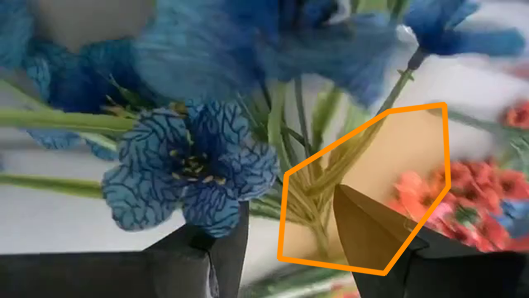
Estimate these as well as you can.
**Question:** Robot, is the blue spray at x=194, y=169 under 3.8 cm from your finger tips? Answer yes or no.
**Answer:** no

